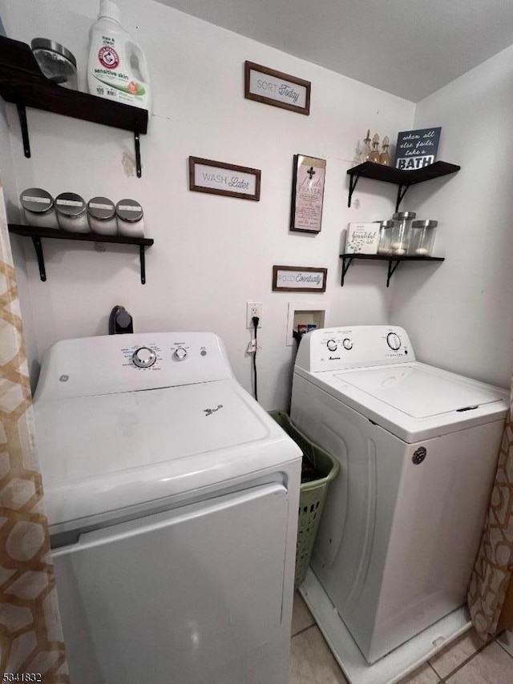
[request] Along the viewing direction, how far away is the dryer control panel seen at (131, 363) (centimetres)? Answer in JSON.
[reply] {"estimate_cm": 99.1}
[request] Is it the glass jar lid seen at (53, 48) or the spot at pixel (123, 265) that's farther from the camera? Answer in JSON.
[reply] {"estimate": "spot at pixel (123, 265)"}
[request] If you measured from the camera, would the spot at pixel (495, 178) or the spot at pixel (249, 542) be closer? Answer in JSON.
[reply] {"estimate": "spot at pixel (249, 542)"}
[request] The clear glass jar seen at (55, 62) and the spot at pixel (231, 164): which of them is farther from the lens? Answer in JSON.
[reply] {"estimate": "spot at pixel (231, 164)"}
